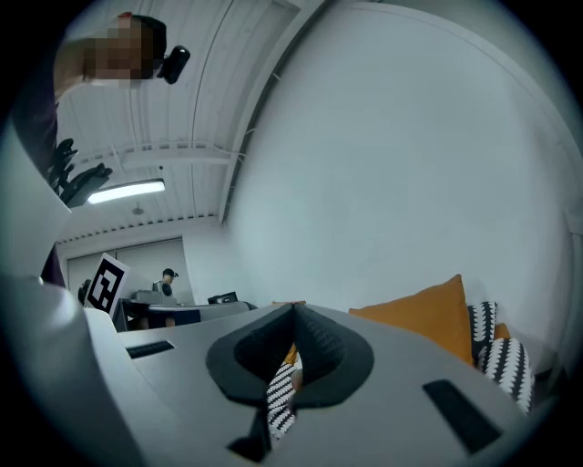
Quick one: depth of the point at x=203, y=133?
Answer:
Looks like 1.357 m.
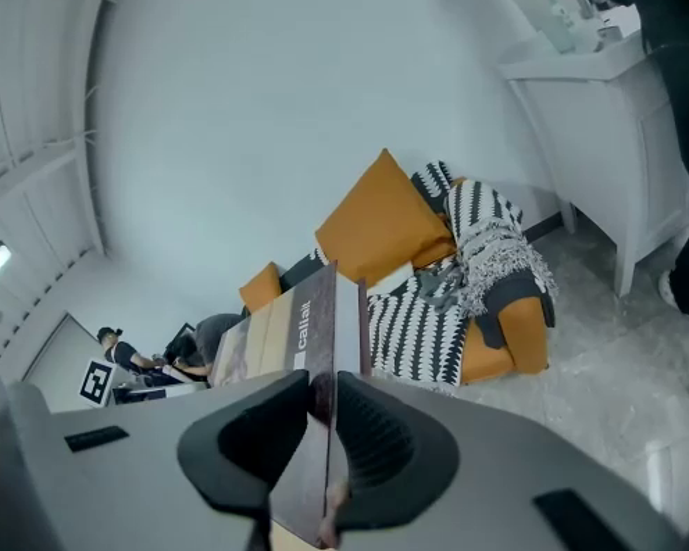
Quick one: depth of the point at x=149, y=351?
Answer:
Looks like 2.134 m.
